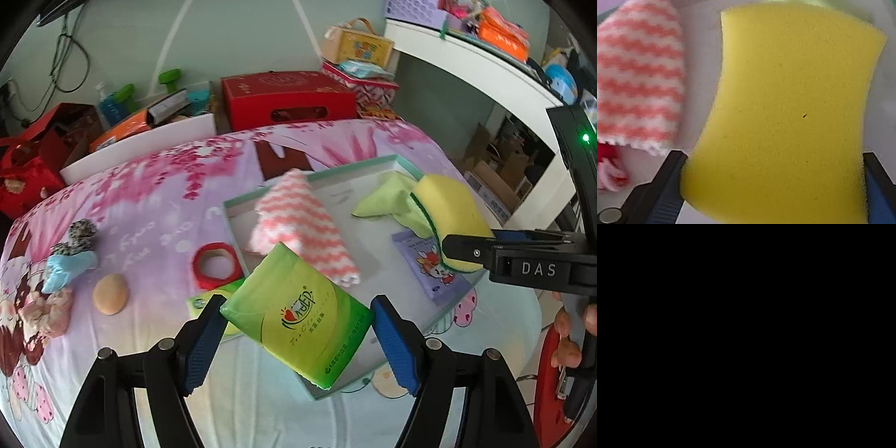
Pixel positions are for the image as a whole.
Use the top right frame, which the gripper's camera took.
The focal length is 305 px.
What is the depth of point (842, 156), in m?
0.11
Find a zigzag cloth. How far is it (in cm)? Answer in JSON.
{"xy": [635, 68], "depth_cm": 22.0}
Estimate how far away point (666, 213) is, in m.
0.09
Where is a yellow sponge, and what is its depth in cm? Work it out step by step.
Pixel: (788, 117)
Edge pixels: (708, 113), (862, 129)
Apparent size = sqrt((862 - 708)^2 + (129 - 113)^2) = 155 px
Real size ≈ 6.0 cm
Depth = focal length * real size / apparent size = 305 * 6.0 / 155 = 11.8 cm
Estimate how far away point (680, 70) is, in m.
0.24
